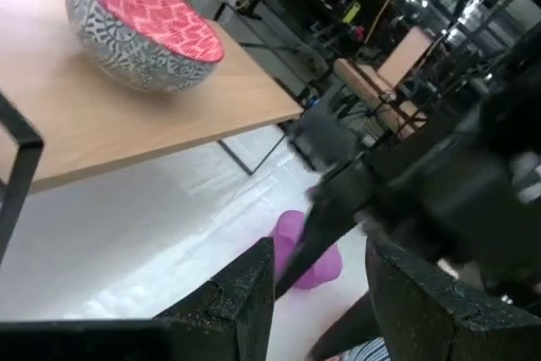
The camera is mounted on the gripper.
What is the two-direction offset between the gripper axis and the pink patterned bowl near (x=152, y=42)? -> Move the gripper 4.1 inches to the left and 2.9 inches up.
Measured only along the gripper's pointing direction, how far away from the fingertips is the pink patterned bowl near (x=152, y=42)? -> Close to 6.2 inches.
